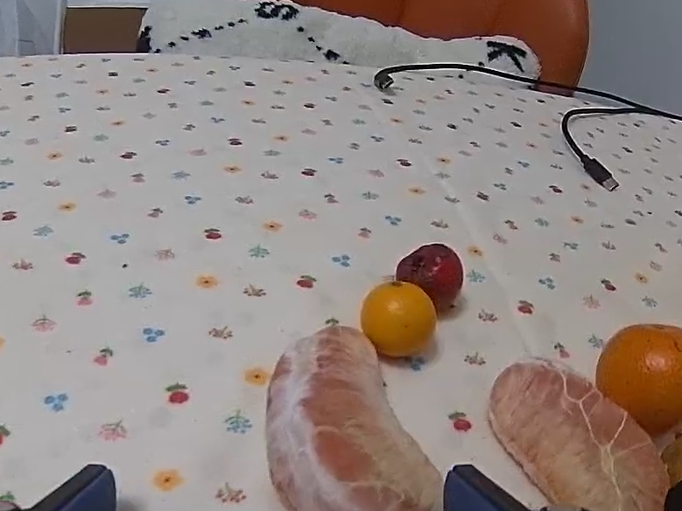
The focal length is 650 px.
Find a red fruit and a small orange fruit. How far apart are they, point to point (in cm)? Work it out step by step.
Red fruit: pixel (432, 268), depth ≈ 22.9 cm
Small orange fruit: pixel (657, 370), depth ≈ 18.2 cm
Offset across the image ≈ 7.4 cm
Depth offset = 22.9 - 18.2 = 4.7 cm
Straight-line distance = √(offset across the image² + depth offset²) = √(7.4² + 4.7²) = 8.8 cm
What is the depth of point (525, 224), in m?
0.300
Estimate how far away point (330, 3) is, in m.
0.775
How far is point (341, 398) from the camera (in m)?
0.175
